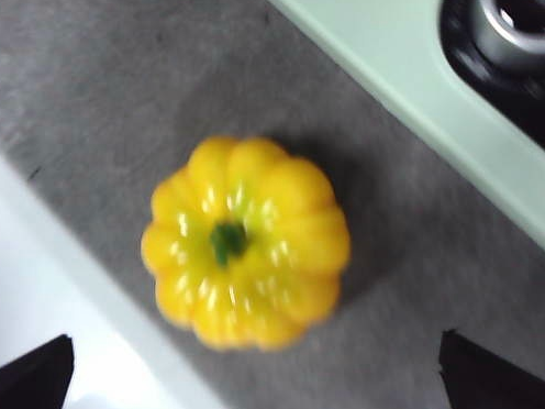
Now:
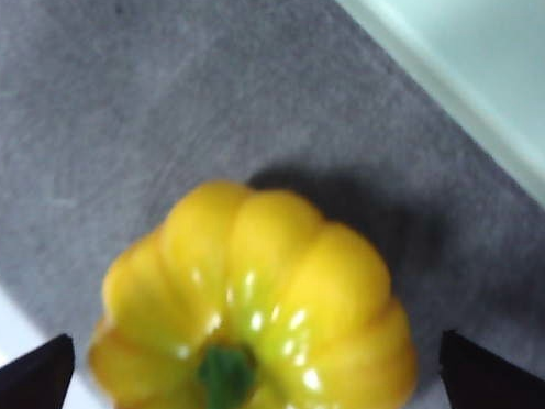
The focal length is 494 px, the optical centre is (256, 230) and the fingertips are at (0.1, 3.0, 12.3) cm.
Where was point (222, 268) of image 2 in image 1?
[223, 181]
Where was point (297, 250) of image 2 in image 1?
[268, 168]
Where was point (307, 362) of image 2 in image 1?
[275, 229]
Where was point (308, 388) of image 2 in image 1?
[277, 245]
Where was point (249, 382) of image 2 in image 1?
[242, 243]
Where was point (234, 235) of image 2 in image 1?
[230, 162]
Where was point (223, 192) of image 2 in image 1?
[225, 141]
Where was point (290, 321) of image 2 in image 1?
[263, 206]
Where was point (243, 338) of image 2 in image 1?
[237, 219]
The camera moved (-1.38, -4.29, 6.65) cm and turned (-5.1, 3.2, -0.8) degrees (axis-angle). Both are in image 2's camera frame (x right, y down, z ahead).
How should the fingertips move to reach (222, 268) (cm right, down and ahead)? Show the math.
Match in image 1: (223, 181)
Lens distortion: small
Without the rotation = (223, 181) rotated by (5.1, -3.2, 0.8) degrees = (196, 135)
Parallax in y = 135 − 268 = -133 px
Pixels from centre = 135 − 230 = -95 px
Depth = (focal length × move down − pixels from centre × move ahead) ÷ parallax = (494 × (-4.29) − (-95) × 6.65) ÷ (-133) = (-2119.26 − (-631.75)) ÷ (-133) = -1487.51 ÷ (-133) = 11.2 cm
Right of the camera = (x − centre x) × depth ÷ focal length = (222 − 256) × 11.2 ÷ 494 = -0.8 cm
Down from the camera = (y − centre y) × depth ÷ focal length = (268 − 230) × 11.2 ÷ 494 = 0.9 cm
Offset = (right, down, depth) − fingertips = (-0.8, 0.9, 11.2) − (0.1, 3.0, 12.3) = (-0.9, -2.1, -1.1) cm
Is that point where the fingertips would close? no
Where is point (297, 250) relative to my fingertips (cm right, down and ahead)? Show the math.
Match in image 1: (268, 168)
Lens distortion: small
Without the rotation = (268, 168) rotated by (5.1, -3.2, 0.8) degrees = (242, 123)
Parallax in y = 123 − 250 = -127 px
Pixels from centre = 123 − 230 = -107 px
Depth = (focal length × move down − pixels from centre × move ahead) ÷ parallax = (494 × (-4.29) − (-107) × 6.65) ÷ (-127) = (-2119.26 − (-711.55)) ÷ (-127) = -1407.71 ÷ (-127) = 11.1 cm
Right of the camera = (x − centre x) × depth ÷ focal length = (297 − 256) × 11.1 ÷ 494 = 0.9 cm
Down from the camera = (y − centre y) × depth ÷ focal length = (250 − 230) × 11.1 ÷ 494 = 0.4 cm
Offset = (right, down, depth) − fingertips = (0.9, 0.4, 11.1) − (0.1, 3.0, 12.3) = (0.8, -2.6, -1.2) cm
Is that point where the fingertips would close? no
